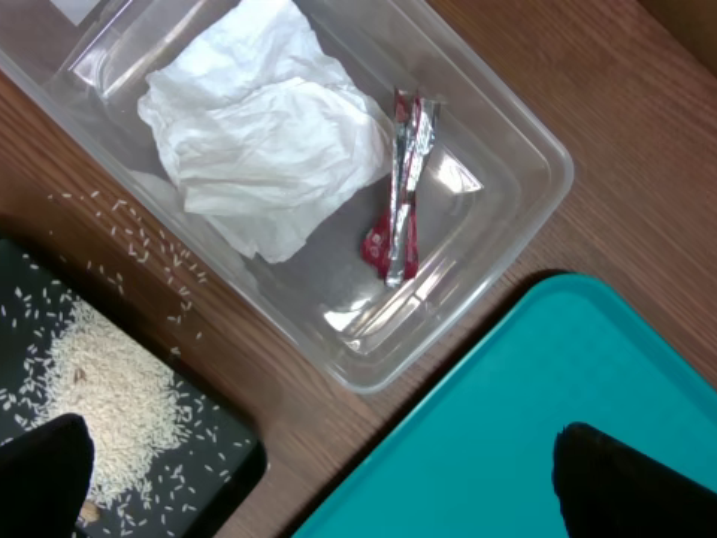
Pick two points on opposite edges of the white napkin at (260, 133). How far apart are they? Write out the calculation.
Real size: about 15.6 cm
Edge pixels: (188, 45), (328, 214)
Size in pixels = sqrt((328 - 188)^2 + (214 - 45)^2) = 219 px
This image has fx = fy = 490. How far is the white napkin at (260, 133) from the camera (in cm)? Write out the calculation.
Depth = focal length * real size / size in pixels = 490 * 15.6 / 219 = 34.9 cm
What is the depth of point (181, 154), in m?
0.330
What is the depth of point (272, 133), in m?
0.328
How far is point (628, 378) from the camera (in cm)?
38.8
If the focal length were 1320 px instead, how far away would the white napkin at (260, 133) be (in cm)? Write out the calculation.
Depth = focal length * real size / size in pixels = 1320 * 15.6 / 219 = 94.0 cm
